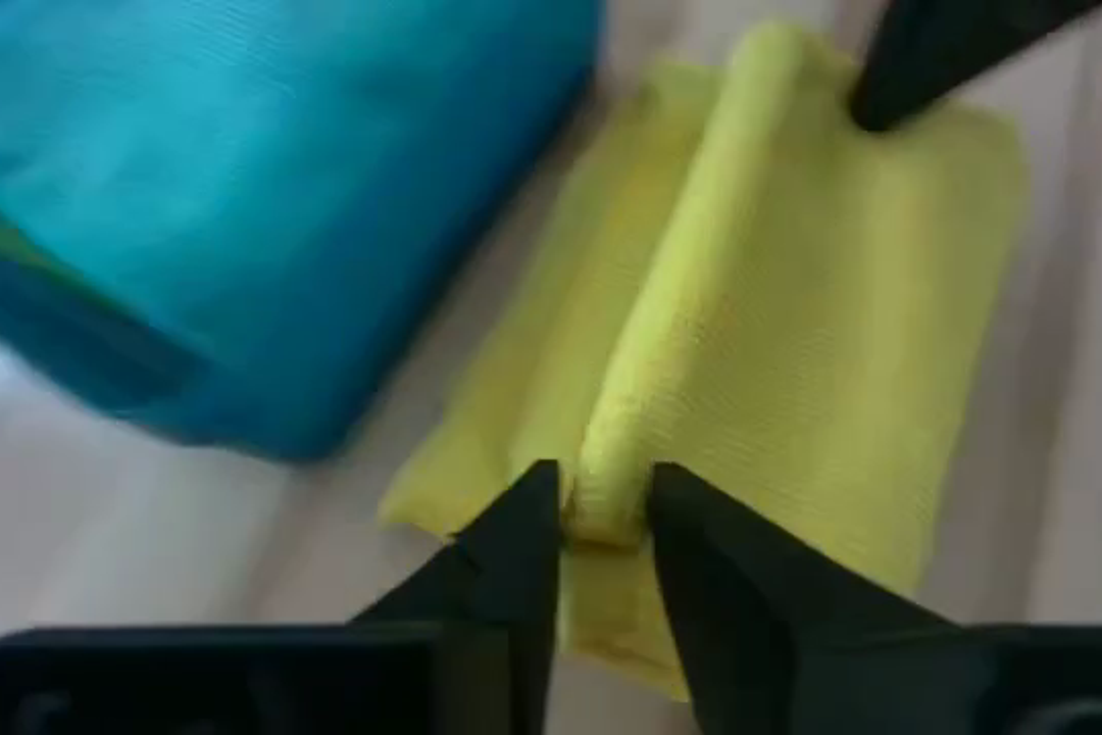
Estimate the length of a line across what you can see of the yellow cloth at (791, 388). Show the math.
True span ~ 11.2 cm
Edge pixels: (543, 246), (941, 474)
Apparent span = sqrt((941 - 543)**2 + (474 - 246)**2) = 459 px
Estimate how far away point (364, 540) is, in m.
0.163
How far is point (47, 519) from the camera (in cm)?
17.2
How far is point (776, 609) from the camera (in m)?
0.060
